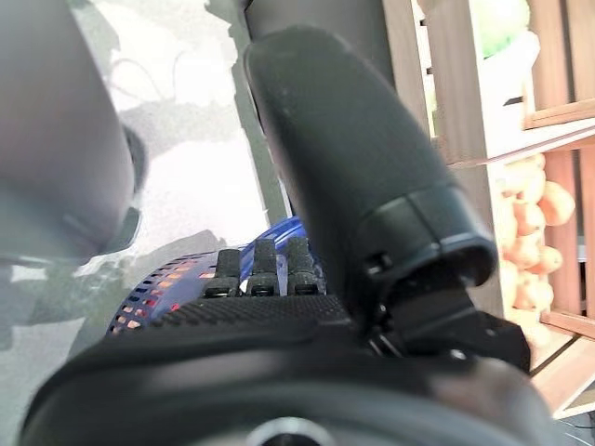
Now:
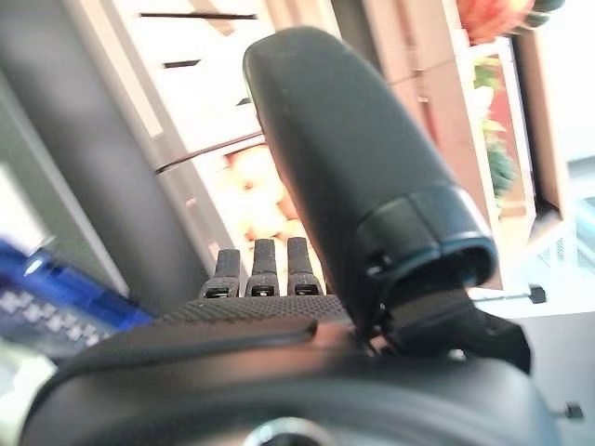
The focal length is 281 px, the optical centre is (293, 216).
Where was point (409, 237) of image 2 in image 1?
on the gripper
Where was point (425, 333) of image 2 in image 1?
on the gripper
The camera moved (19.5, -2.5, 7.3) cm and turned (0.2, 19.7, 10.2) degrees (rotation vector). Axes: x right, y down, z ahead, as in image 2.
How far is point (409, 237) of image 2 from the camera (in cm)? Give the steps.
Same point in image 1: it moves with the camera, so can't triangulate
Depth by eye ~ 5.2 cm
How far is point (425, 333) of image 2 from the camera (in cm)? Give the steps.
Same point in image 1: it moves with the camera, so can't triangulate
Depth by eye ~ 5.6 cm
